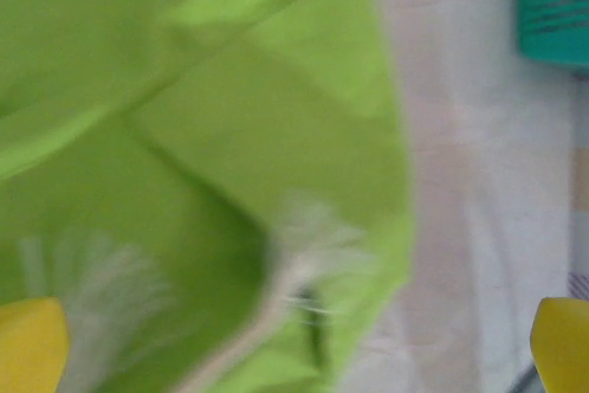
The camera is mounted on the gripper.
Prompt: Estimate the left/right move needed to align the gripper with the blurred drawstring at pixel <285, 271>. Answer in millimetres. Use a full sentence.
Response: To line the gripper up with the blurred drawstring at pixel <285, 271>, it needs to move 4 mm left.

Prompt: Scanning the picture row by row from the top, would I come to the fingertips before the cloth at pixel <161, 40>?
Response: No.

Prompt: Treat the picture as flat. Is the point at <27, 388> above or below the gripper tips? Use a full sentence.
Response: The point at <27, 388> appears below the gripper tips in the picture.

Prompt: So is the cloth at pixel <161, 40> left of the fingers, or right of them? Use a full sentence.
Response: Relative to the end effector, the cloth at pixel <161, 40> falls on the left.

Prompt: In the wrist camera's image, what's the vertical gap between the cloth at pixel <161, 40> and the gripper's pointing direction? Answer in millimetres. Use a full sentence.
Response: In the tool frame, the up-or-down offset from the tool line to the cloth at pixel <161, 40> is 38 mm up.

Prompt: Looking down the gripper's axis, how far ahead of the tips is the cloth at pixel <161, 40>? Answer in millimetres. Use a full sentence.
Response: Moving straight along its axis, the tool tip reaches the level of the cloth at pixel <161, 40> after 82 mm.

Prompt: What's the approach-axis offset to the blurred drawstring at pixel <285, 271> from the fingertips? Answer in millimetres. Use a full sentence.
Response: Measured along the approach axis, the fingertips are short of the blurred drawstring at pixel <285, 271> by 45 mm.

